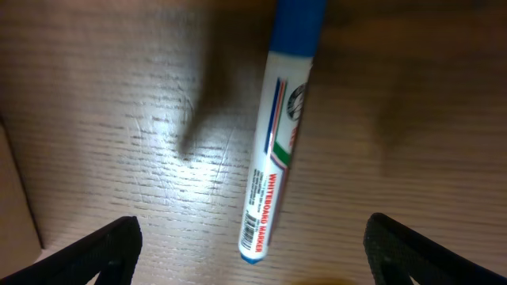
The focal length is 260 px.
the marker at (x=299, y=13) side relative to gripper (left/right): right
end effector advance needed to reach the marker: 13 millimeters
